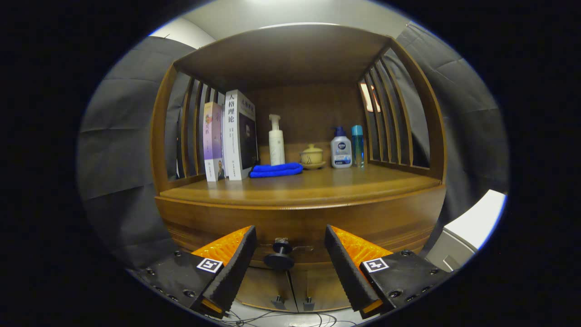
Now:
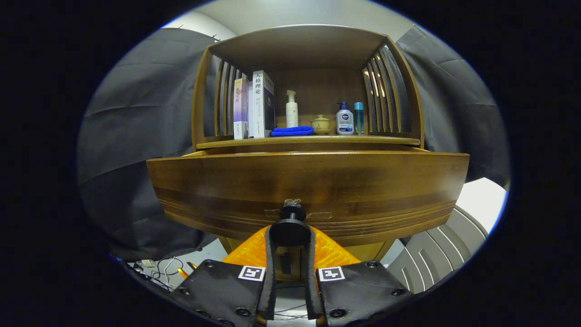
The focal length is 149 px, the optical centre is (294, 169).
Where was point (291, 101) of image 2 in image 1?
[275, 128]
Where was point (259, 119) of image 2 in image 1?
[234, 156]
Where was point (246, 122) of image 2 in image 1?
[221, 159]
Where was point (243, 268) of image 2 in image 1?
on the gripper
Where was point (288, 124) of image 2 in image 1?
[272, 159]
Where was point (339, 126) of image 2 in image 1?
[335, 158]
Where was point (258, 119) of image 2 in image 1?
[232, 156]
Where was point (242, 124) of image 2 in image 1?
[215, 162]
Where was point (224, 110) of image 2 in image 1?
[194, 143]
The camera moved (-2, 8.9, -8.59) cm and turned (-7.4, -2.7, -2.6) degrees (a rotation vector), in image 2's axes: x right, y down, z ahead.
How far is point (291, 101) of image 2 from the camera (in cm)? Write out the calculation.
Match in image 1: (275, 128)
Lens distortion: too large to triangulate
Estimated depth ≈ 48.9 cm
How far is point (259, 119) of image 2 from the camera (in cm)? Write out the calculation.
Match in image 1: (234, 156)
Lens distortion: too large to triangulate
Estimated depth ≈ 41.8 cm
